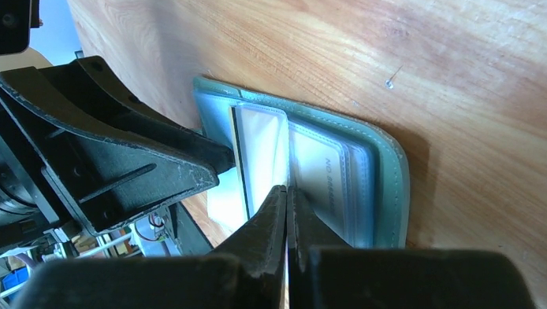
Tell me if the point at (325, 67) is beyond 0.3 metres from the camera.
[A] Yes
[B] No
[B] No
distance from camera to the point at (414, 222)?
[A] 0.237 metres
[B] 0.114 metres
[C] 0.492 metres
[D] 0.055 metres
[B] 0.114 metres
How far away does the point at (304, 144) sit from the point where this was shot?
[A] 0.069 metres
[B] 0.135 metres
[B] 0.135 metres
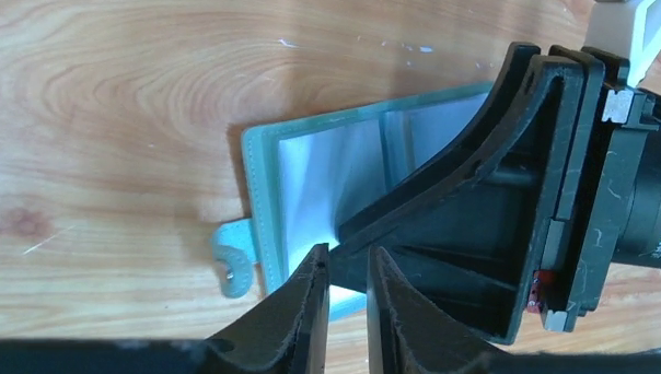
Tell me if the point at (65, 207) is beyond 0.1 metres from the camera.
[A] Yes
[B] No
[A] Yes
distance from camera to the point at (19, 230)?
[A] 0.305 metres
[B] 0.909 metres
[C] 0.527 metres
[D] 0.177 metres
[D] 0.177 metres
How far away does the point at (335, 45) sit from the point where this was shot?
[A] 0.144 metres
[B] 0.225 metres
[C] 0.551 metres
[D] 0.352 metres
[B] 0.225 metres
